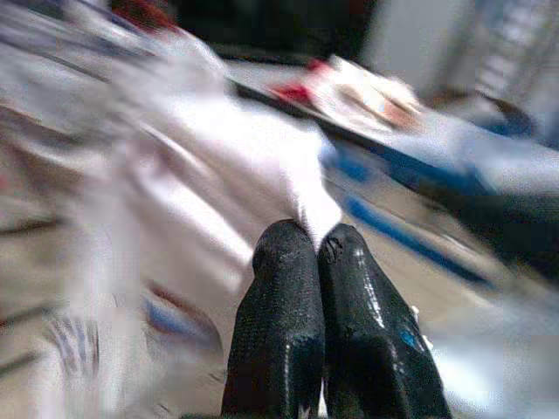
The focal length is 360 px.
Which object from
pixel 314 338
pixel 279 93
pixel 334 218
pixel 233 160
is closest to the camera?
pixel 314 338

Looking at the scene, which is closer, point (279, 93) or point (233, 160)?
point (233, 160)

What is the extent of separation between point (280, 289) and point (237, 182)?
58 mm

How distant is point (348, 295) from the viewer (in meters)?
0.07

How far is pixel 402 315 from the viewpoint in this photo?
0.06 m

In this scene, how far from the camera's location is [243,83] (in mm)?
893

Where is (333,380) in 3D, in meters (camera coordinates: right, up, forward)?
(0.009, -0.031, 0.065)

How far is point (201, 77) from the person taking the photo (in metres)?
0.85

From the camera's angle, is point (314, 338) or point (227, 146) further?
point (227, 146)

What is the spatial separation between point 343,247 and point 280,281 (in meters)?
0.02

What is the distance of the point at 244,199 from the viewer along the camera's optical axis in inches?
4.47

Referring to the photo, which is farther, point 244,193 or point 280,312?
point 244,193

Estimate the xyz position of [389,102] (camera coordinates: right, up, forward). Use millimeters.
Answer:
(267, 274, 875)

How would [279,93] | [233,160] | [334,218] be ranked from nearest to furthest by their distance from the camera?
[334,218], [233,160], [279,93]

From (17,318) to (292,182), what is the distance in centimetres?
110.5

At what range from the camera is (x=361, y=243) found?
77mm

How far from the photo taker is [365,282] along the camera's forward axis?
66mm

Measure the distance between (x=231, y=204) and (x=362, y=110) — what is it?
0.75 metres

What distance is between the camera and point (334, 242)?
7.7 centimetres

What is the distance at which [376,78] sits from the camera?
903mm

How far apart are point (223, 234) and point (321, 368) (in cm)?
6.9

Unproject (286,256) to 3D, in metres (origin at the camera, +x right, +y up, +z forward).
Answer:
(0.001, -0.009, 0.072)
